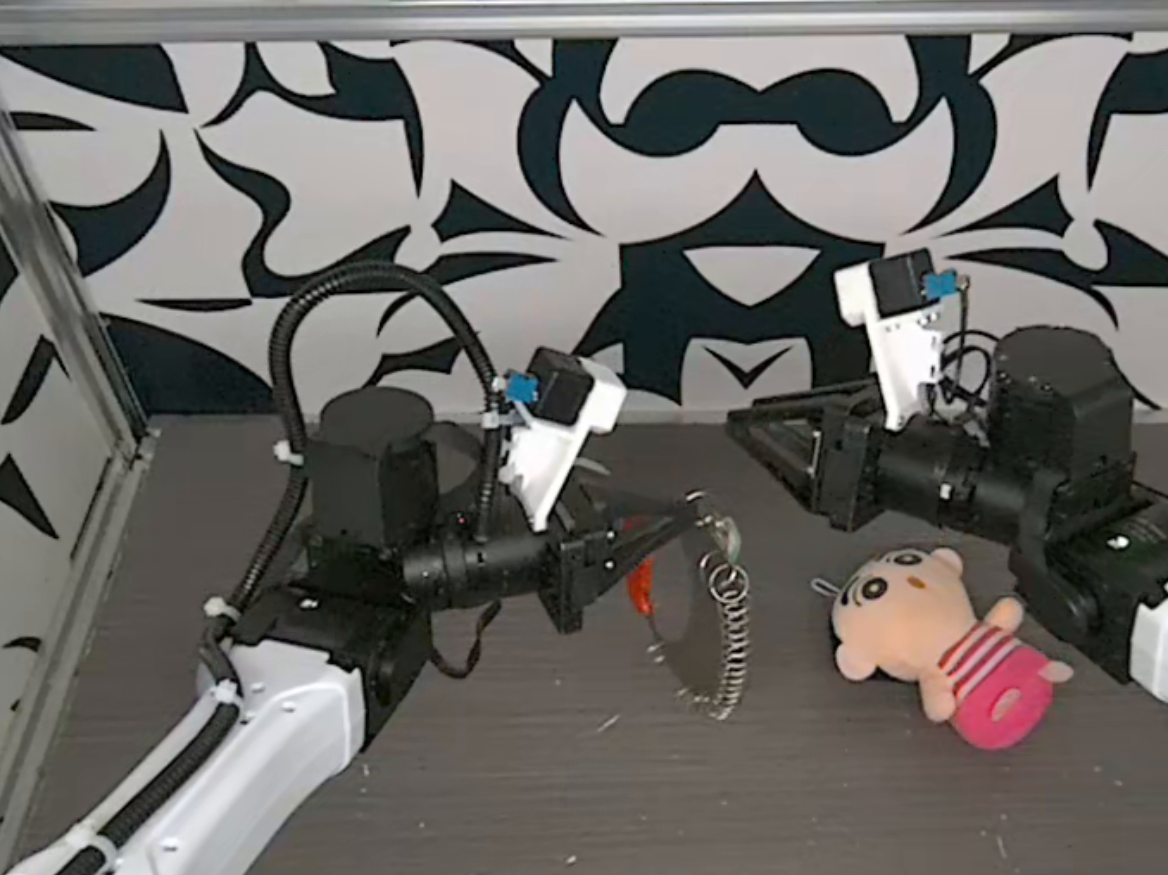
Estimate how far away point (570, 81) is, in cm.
102.9
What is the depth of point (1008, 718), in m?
0.97
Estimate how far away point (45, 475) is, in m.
1.12
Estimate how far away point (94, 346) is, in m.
1.19
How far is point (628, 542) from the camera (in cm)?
77.3
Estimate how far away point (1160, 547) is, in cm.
63.0
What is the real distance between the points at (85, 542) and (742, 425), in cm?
75.2
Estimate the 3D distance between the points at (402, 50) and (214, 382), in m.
0.38
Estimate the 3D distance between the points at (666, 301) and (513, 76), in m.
0.25
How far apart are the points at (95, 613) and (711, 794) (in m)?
0.57
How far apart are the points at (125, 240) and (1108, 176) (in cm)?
84.7
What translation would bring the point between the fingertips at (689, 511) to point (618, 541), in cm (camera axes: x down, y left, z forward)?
1.8, 4.2, -0.5
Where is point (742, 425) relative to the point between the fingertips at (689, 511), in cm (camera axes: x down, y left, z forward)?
-5.0, -3.1, -1.7
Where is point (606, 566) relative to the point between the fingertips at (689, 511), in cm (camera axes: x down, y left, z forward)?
3.3, 4.8, -1.9
